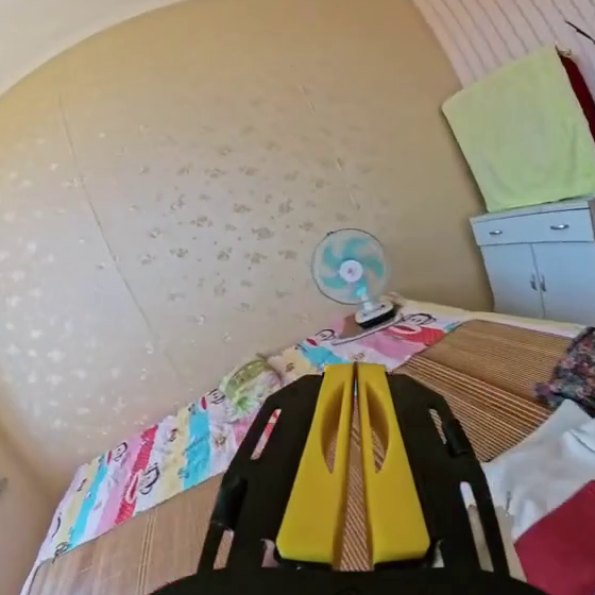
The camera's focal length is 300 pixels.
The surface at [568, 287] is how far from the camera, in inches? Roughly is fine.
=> 65
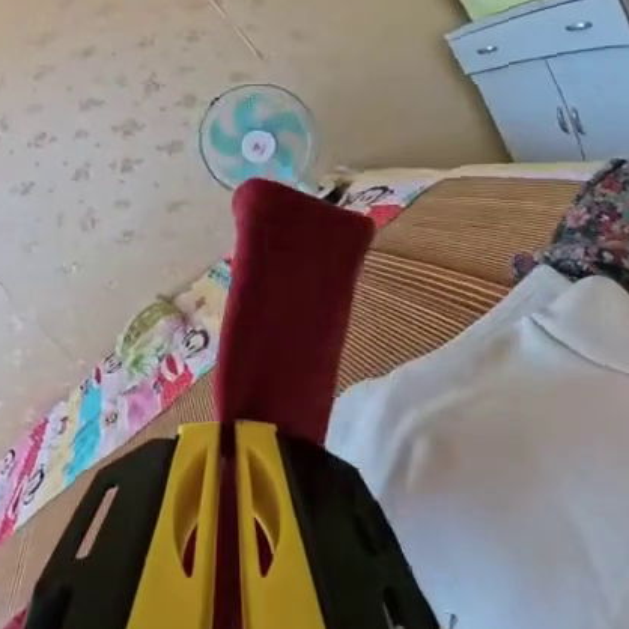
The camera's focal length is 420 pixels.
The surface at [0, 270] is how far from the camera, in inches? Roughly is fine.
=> 70
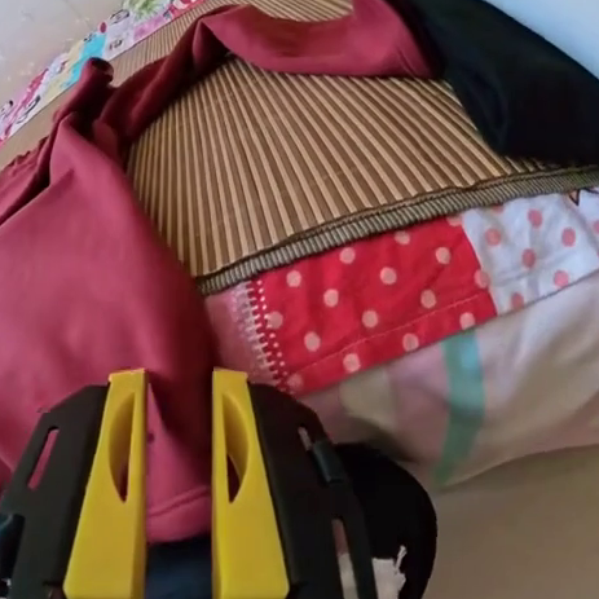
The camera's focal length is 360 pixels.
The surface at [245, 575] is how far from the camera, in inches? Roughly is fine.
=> 2
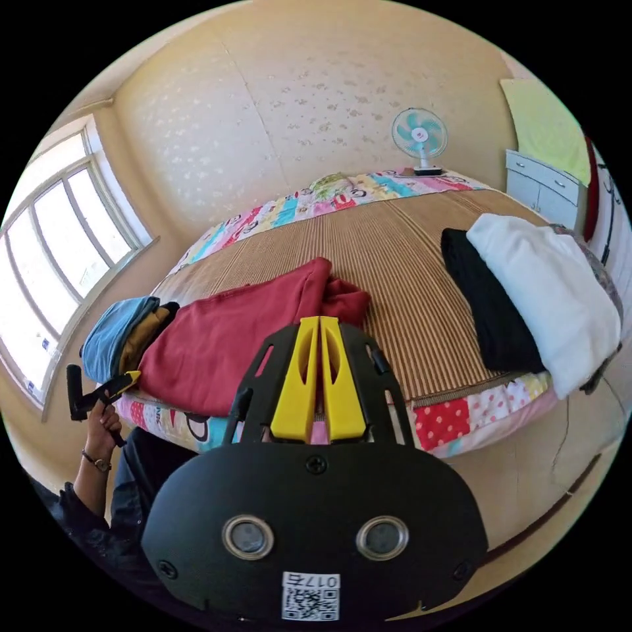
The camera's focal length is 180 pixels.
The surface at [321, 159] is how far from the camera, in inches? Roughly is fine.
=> 57
